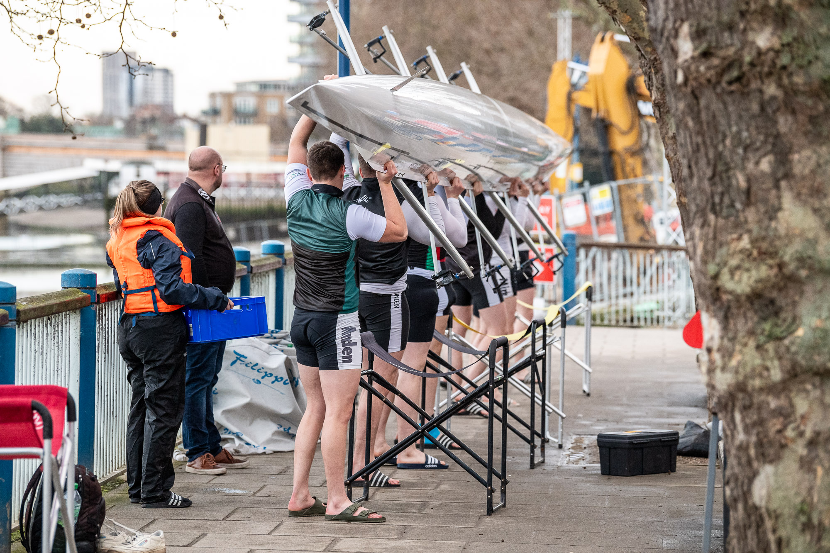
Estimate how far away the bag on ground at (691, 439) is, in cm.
1385.9
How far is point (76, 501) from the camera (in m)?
8.594
